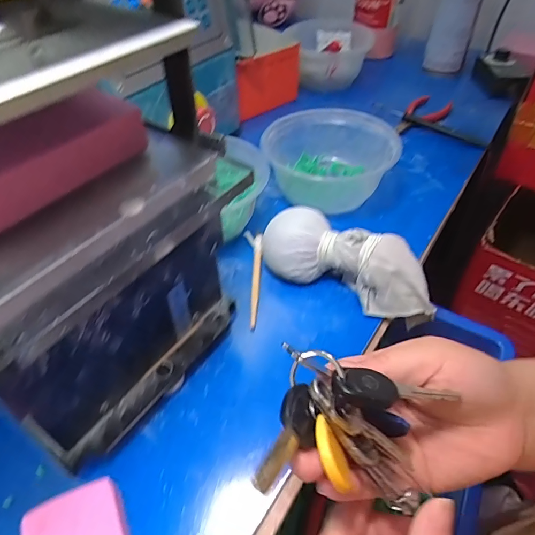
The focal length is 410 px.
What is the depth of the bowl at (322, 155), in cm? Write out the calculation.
Edges: (260, 147), (402, 147)
True size ≈ 15.1 cm
Size in pixels = 402 − 260 = 142 px
Distance = focal length × true size ÷ size in pixels = 410 × 15.1 ÷ 142 = 43.6 cm
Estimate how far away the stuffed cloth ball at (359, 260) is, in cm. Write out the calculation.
Edges: (262, 240), (429, 293)
True size ≈ 14.5 cm
Size in pixels = √((429 − 262)² + (293 − 240)²) = 175 px
Distance = focal length × true size ÷ size in pixels = 410 × 14.5 ÷ 175 = 34.0 cm
